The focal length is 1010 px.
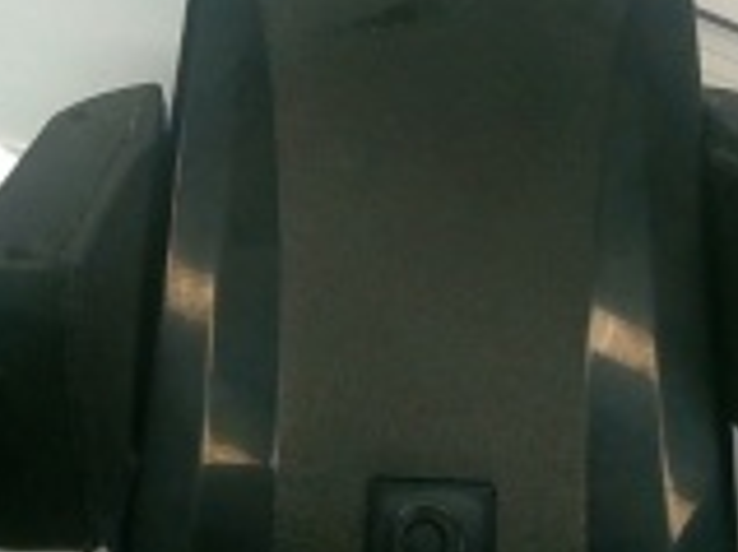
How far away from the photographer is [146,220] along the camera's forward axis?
8.7cm

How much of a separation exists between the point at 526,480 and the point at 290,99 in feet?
0.127

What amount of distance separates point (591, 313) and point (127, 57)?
6.9cm

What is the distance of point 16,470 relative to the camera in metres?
0.075

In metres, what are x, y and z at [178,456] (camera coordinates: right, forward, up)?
(-0.015, 0.080, -0.014)

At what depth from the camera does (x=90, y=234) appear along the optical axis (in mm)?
73

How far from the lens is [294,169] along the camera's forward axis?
0.088 m

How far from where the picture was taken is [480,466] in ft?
0.258

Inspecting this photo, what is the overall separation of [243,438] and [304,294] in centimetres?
1.3

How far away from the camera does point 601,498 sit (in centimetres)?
7.9

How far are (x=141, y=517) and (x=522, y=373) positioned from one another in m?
0.032

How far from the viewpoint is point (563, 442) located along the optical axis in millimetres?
80

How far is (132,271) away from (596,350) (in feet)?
0.126

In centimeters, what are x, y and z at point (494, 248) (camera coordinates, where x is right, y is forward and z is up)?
(1.0, 8.5, 0.2)

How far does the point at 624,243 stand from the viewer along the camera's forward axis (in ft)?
0.284

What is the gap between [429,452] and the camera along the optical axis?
0.079 m

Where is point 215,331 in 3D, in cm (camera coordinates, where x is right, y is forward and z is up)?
(-1.3, 8.3, -0.4)

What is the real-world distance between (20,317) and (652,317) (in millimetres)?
50

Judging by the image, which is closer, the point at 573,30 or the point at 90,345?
the point at 90,345
